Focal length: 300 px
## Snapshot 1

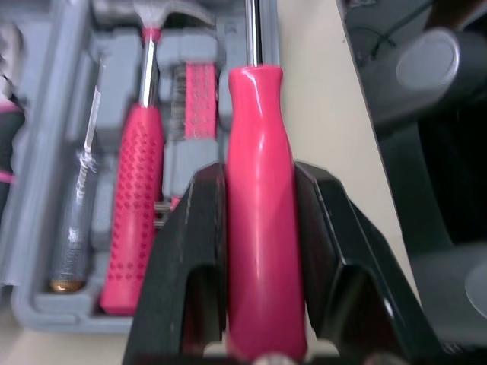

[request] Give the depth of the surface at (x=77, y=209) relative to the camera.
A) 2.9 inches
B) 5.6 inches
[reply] B
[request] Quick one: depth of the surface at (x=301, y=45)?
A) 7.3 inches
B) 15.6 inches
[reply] A
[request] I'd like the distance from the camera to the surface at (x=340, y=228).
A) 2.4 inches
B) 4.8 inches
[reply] A
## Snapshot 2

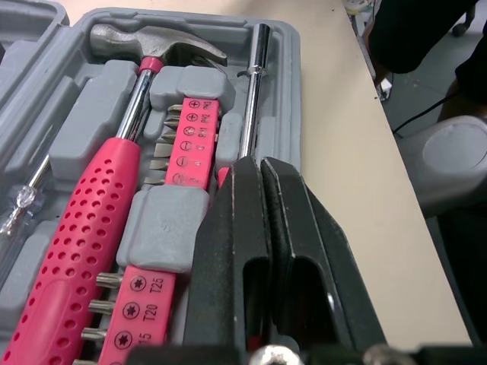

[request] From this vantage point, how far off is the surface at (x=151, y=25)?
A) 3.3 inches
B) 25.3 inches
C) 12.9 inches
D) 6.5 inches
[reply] D
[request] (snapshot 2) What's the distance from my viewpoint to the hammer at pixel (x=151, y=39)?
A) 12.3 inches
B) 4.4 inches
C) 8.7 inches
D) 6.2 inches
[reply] D
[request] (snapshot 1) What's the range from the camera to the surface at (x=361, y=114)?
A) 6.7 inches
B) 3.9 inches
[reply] A
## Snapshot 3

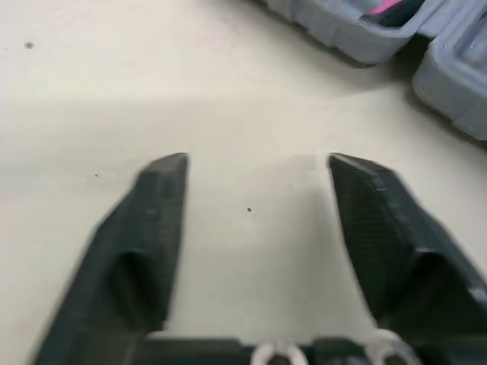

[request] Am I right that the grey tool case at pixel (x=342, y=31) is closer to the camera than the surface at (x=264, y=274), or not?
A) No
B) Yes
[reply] A
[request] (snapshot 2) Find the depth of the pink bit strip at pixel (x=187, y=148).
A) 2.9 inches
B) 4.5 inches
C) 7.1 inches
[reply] B
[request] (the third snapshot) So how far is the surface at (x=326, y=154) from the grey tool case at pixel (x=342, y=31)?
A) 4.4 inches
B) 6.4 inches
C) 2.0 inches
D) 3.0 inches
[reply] C
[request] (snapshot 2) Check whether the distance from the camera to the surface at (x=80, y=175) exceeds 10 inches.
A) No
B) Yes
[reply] A
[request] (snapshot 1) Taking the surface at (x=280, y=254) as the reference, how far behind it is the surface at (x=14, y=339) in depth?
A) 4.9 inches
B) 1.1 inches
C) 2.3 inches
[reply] C
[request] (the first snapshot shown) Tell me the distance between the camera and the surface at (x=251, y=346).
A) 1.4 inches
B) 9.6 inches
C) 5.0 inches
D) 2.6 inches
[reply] D
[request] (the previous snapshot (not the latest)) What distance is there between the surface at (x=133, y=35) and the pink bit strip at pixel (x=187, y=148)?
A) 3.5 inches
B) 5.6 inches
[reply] A
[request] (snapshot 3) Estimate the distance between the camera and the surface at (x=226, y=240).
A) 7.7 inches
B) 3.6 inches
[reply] B
